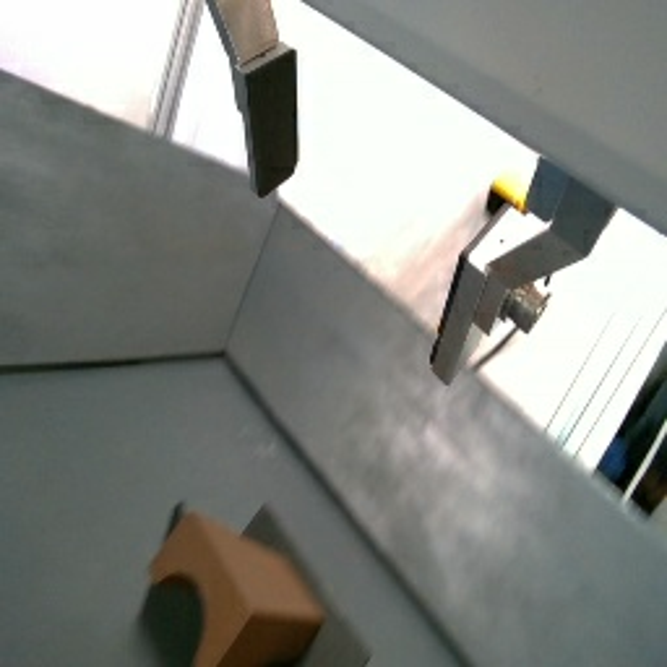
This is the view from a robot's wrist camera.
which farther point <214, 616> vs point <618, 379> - point <618, 379>
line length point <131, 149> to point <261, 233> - 20.9 centimeters
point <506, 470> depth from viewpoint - 44.4 centimeters
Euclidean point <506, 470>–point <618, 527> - 11.0 centimeters
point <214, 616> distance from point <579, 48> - 18.4 centimeters
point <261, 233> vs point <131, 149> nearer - point <131, 149>
